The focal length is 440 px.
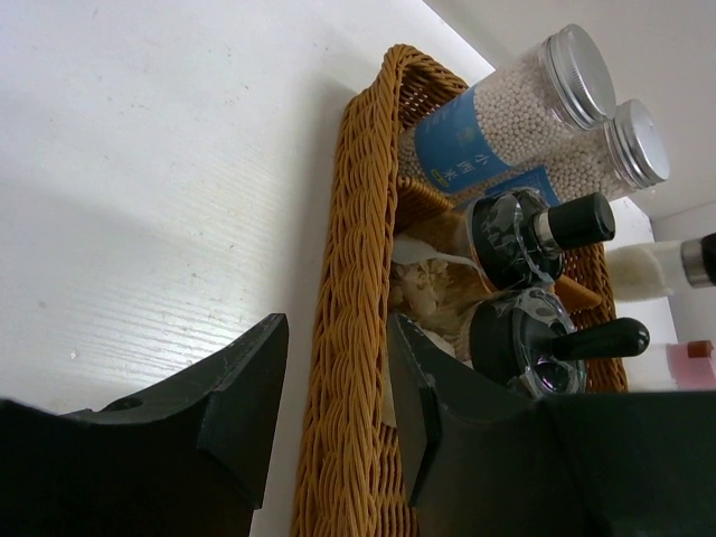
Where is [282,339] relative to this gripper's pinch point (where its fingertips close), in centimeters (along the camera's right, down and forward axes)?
(-1.9, 0.6, 0.3)

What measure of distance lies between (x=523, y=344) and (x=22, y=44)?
27.4cm

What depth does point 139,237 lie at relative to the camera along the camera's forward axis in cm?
21.8

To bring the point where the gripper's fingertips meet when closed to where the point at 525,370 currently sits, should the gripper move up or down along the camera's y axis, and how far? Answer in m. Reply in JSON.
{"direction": "down", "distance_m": 0.024}

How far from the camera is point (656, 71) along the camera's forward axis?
0.56 m

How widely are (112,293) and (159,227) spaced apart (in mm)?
42

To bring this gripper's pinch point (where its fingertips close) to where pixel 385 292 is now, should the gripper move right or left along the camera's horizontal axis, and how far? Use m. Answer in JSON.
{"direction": "right", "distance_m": 0.023}

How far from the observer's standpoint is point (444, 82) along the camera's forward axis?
13.08 inches

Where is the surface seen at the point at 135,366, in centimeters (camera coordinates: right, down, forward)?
(-9.9, 4.2, 20.0)

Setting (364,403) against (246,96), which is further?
(246,96)

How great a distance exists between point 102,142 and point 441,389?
0.713 ft

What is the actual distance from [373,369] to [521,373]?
0.219 feet

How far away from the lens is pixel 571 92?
8.92 inches

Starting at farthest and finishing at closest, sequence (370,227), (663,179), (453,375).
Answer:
(663,179) > (370,227) > (453,375)

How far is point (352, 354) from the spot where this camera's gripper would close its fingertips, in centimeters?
7.5

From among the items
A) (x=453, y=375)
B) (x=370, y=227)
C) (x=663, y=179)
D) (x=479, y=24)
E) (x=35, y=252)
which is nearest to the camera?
(x=453, y=375)

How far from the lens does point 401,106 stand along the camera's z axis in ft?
1.15

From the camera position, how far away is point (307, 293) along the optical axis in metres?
0.27

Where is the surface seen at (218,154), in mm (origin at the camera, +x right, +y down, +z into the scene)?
(-78, -72, 260)

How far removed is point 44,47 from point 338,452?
0.25m

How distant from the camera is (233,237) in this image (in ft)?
0.82

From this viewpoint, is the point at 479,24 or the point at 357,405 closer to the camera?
the point at 357,405

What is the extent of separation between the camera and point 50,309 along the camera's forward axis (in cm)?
18.6

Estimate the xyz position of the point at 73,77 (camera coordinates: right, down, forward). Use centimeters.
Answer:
(-14.1, -10.0, 21.9)

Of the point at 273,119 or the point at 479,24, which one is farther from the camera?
the point at 479,24

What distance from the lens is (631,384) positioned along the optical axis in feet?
1.49

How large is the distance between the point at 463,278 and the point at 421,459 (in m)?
0.17
